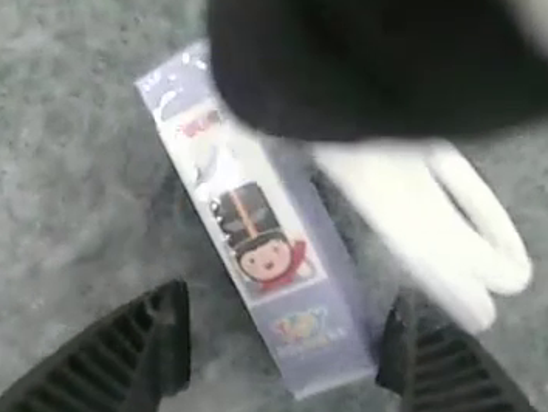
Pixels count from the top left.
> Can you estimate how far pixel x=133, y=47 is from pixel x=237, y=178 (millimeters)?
32mm
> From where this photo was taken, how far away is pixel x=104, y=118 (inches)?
4.9in
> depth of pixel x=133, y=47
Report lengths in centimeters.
12.4cm
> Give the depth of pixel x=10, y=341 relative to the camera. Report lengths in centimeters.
12.9cm
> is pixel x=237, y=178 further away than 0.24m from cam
no
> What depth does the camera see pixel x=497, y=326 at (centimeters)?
13.4cm
